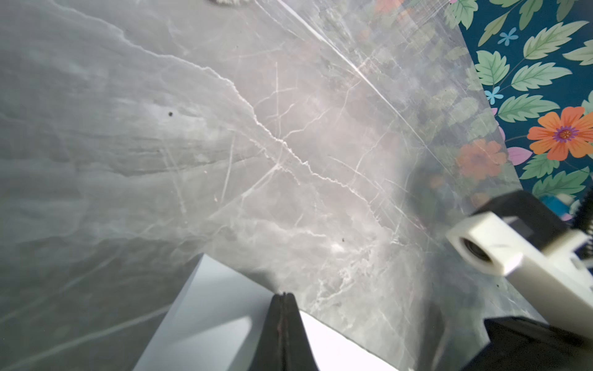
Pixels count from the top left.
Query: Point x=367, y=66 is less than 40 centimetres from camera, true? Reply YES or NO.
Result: YES
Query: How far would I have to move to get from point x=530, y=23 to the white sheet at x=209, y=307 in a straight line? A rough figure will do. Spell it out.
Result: Seventy centimetres
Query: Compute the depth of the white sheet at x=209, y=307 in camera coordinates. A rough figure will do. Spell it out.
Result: Nine centimetres
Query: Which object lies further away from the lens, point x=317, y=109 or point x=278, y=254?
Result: Point x=317, y=109
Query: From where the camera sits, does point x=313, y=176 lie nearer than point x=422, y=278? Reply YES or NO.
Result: YES
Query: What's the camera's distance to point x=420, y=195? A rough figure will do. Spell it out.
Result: Nineteen centimetres
